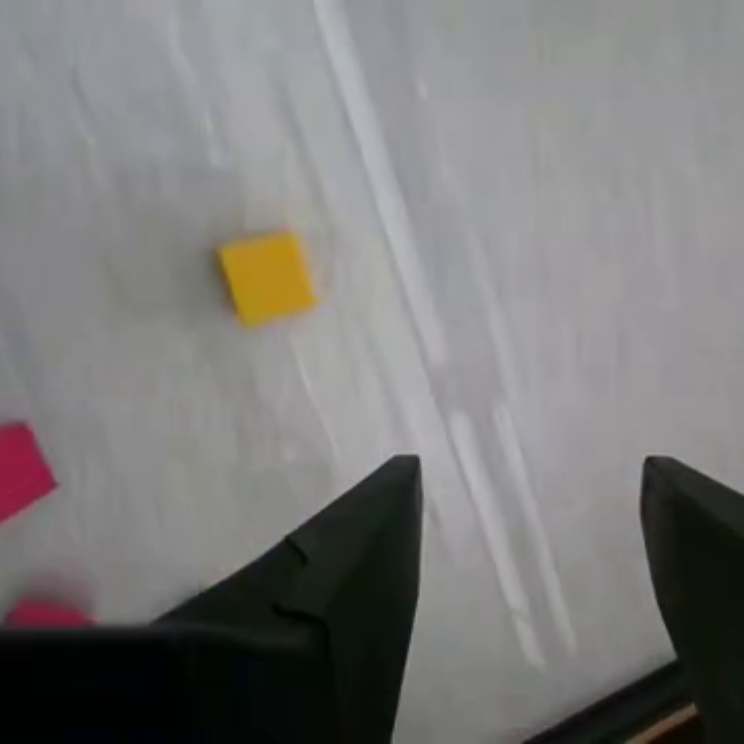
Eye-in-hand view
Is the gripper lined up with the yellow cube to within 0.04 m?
No.
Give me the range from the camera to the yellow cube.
0.259 m.
